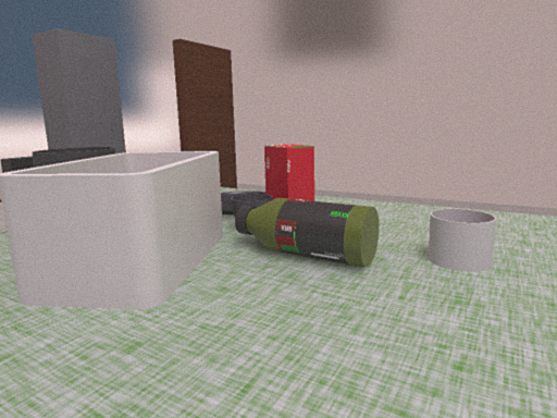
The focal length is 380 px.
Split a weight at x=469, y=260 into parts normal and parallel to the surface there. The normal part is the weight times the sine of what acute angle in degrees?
0°
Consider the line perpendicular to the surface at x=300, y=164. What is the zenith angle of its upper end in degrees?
90°
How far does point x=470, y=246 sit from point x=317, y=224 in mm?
130 millimetres
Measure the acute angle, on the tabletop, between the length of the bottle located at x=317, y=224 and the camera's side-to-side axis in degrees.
31°
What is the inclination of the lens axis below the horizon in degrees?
13°
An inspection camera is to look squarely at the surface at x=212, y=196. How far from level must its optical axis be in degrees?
0°
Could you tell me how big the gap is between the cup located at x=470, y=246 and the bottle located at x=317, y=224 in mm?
45 millimetres
